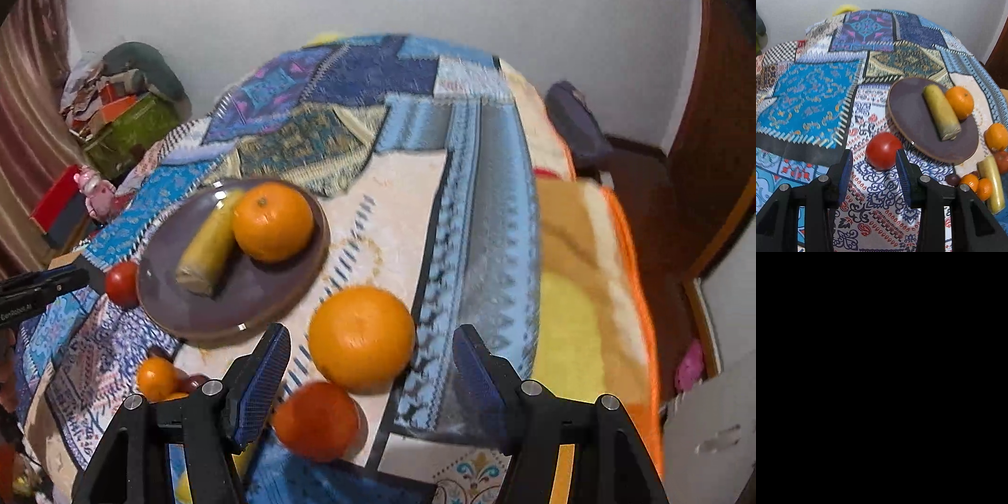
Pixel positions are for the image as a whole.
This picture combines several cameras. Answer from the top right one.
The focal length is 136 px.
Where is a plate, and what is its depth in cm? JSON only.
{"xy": [903, 113], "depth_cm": 21.6}
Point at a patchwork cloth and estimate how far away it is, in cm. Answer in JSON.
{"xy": [812, 99], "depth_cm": 23.7}
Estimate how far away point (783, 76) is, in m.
0.321
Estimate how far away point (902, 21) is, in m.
0.456
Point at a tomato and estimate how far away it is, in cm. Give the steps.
Position in the image: (883, 150)
Endpoints: (871, 166), (895, 136)
Span in the image = sqrt((895 - 871)^2 + (166 - 136)^2) = 38 px
Real span ≈ 4.7 cm
Depth = focal length * real span / span in the image = 136 * 4.7 / 38 = 16.8 cm
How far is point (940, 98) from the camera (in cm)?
21.7
